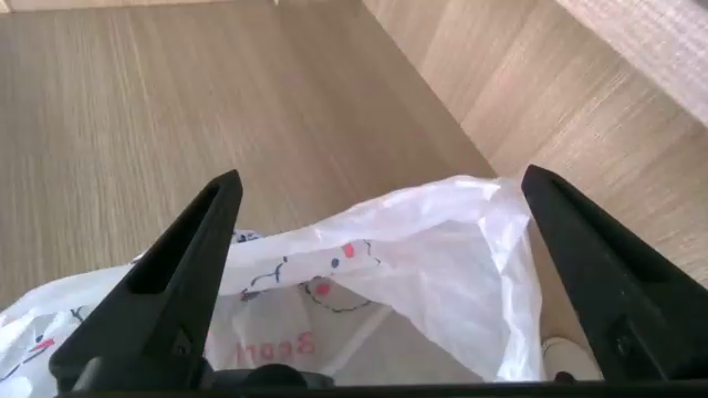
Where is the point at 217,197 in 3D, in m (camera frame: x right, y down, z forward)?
(-0.037, 0.000, 0.098)

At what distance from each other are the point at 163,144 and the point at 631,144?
0.445 metres

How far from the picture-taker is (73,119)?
372 millimetres

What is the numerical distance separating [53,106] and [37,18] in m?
0.153

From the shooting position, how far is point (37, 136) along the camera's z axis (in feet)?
1.160

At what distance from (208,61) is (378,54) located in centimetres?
25.0

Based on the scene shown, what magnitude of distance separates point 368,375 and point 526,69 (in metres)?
0.341

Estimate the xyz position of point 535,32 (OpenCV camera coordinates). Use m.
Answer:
(0.186, -0.166, 0.366)

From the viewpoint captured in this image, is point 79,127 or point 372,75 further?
point 372,75

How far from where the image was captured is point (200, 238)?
8.4 cm

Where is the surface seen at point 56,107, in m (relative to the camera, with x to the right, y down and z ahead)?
(-0.310, -0.092, 0.376)

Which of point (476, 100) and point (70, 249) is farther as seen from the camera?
point (476, 100)

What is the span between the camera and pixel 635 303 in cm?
7.0

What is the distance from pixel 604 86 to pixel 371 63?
0.314 m

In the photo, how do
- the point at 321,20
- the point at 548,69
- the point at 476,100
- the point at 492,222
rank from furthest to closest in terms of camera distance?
1. the point at 321,20
2. the point at 476,100
3. the point at 548,69
4. the point at 492,222

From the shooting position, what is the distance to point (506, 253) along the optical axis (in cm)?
20.9

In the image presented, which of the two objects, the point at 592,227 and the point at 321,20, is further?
the point at 321,20

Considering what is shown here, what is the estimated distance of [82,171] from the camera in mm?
343

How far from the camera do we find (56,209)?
0.320 metres

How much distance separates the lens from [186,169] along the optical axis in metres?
0.369

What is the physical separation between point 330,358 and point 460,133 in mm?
341

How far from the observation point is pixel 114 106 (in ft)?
1.288

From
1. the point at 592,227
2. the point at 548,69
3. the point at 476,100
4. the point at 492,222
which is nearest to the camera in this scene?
the point at 592,227
